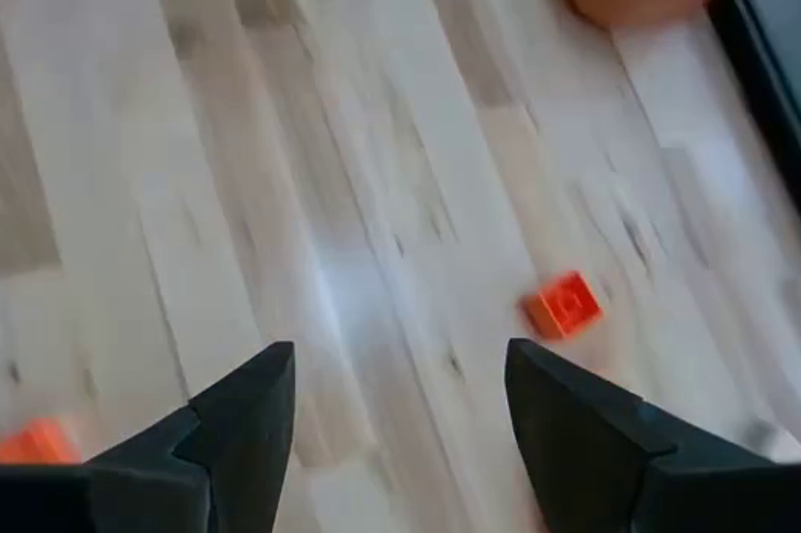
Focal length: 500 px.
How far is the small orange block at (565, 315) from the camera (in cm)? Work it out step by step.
True size ≈ 3.4 cm
Edges: (546, 283), (576, 333)
Apparent size = √((576 - 546)² + (333 - 283)²) = 58 px
Distance = focal length · true size / apparent size = 500 · 3.4 / 58 = 29.3 cm
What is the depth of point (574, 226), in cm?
32.8
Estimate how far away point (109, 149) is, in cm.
27.7
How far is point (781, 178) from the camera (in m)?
0.37
